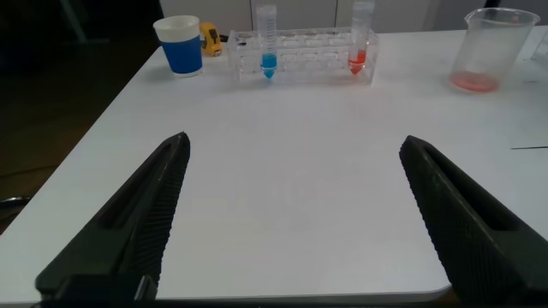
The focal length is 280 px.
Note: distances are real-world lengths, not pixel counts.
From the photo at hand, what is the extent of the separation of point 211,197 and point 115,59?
2.726 m

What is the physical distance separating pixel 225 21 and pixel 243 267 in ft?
4.065

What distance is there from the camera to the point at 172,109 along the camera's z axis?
43.0 centimetres

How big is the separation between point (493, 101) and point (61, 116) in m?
2.252

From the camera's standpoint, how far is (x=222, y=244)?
25.2 centimetres

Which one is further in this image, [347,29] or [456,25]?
[456,25]

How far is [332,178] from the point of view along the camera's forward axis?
1.006ft

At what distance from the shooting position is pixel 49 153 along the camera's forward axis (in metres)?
1.558

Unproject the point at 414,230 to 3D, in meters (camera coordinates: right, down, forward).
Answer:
(0.134, 0.071, 0.253)

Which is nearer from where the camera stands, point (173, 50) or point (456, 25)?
point (173, 50)

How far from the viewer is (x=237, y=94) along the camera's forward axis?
45.8 cm

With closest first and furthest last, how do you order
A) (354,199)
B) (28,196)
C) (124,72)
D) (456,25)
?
(354,199) < (456,25) < (28,196) < (124,72)

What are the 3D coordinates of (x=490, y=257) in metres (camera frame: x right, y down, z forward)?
(0.055, 0.026, 0.068)

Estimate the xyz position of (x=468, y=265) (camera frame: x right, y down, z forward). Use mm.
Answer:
(55, 31, 75)

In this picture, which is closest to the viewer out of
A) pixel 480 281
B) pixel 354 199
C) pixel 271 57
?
pixel 480 281

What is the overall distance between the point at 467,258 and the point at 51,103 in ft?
8.274

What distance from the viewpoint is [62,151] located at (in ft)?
5.135

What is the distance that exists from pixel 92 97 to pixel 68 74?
21.89 inches

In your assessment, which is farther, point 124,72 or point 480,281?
point 124,72

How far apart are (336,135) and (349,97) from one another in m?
0.103

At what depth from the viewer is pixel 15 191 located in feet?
4.432

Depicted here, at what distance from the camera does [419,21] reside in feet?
3.445

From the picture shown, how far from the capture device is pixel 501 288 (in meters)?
0.064
